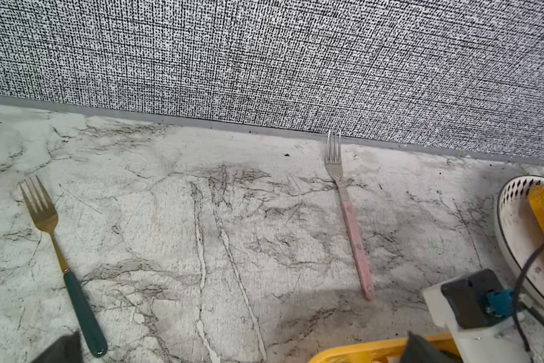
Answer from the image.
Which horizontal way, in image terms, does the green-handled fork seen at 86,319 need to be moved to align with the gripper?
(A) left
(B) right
B
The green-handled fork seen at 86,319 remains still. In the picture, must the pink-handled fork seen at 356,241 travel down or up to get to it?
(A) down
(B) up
A
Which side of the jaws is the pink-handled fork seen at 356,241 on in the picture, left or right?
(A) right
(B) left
A
